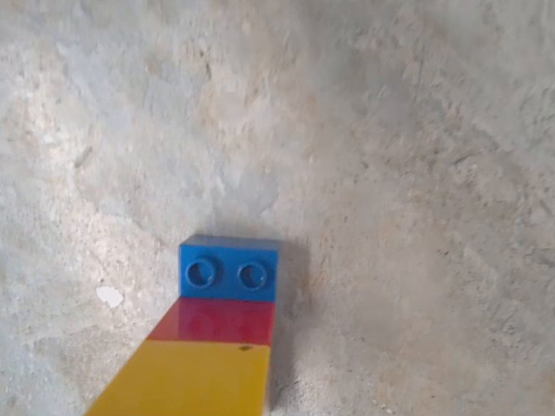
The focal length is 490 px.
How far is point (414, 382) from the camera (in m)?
0.192
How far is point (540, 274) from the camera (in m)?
0.184
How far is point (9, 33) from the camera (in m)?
0.163
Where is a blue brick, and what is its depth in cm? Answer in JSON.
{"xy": [229, 267], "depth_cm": 17.0}
